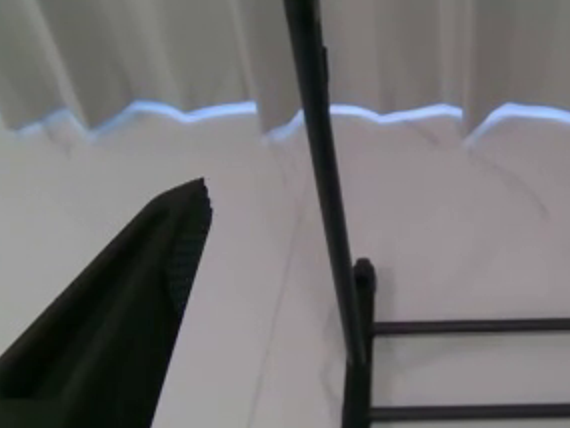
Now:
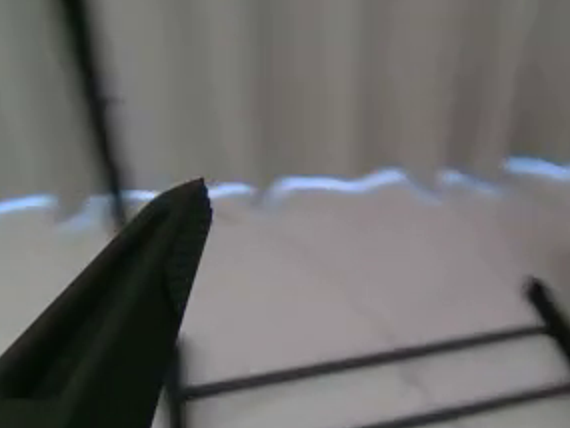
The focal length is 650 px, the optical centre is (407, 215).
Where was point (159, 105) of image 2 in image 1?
[373, 10]
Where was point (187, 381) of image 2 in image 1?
[376, 315]
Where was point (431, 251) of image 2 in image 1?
out of view
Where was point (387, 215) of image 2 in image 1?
out of view
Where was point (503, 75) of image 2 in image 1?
out of view
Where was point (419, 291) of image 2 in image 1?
out of view
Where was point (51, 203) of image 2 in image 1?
[260, 111]
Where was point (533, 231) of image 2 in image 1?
out of view
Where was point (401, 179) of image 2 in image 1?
out of view
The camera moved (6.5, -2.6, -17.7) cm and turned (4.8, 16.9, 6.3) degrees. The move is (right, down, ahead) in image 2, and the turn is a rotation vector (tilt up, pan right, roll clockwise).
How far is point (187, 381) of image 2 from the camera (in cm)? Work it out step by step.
In image 1: (376, 315)
Lens distortion: small
Corrected for the turn = (376, 315) rotated by (-4.8, -16.9, -6.3) degrees = (189, 394)
Disparity in y = 394 - 381 = 13 px
Pixels from centre = 394 - 215 = 179 px
Depth = (focal length * move down - pixels from centre * move ahead) / disparity = (650 * (-2.6) - 179 * (-17.7)) / 13 = (-1690 - (-3168.3)) / 13 = 1478.3 / 13 = 113.7 cm
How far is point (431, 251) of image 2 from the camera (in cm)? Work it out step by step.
In image 1: out of view, so can't triangulate
Depth ~ 145.9 cm
